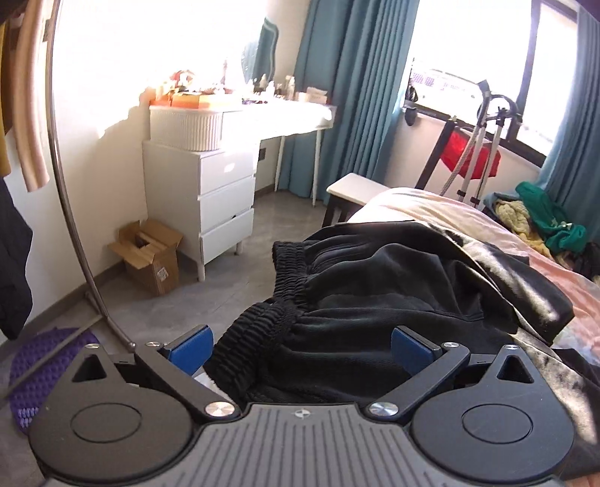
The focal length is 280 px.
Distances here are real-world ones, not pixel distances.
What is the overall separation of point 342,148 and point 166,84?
1.277 metres

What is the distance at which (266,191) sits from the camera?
6.871 feet

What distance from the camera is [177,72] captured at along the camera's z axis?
0.947m

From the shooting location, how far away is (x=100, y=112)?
776 mm

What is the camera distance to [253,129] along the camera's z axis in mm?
1095

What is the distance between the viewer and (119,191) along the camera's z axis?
3.429 feet

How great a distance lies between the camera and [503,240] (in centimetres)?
63.1

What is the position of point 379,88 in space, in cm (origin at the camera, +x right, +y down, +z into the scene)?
(50.9, -114.8, 153.2)

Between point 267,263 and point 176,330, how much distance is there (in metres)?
0.598

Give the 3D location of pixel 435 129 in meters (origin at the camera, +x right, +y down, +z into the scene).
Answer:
(0.886, -0.883, 1.558)

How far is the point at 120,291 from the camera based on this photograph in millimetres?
1117

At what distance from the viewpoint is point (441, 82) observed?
1519 millimetres

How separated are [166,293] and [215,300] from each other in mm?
235

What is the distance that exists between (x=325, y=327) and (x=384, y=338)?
6.4cm

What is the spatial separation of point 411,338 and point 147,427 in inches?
4.36

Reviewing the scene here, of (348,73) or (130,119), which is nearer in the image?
(130,119)

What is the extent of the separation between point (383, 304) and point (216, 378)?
213 mm

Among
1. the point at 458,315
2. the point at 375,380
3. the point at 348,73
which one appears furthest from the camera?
the point at 348,73

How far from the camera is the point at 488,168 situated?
41.06 inches

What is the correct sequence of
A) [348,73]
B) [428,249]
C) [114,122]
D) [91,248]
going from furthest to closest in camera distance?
[348,73] > [91,248] > [114,122] > [428,249]

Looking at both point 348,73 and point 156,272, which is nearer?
point 156,272

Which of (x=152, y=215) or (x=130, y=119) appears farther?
(x=152, y=215)

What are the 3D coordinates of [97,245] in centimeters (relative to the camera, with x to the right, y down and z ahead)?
(-94.9, -7.7, 104.0)
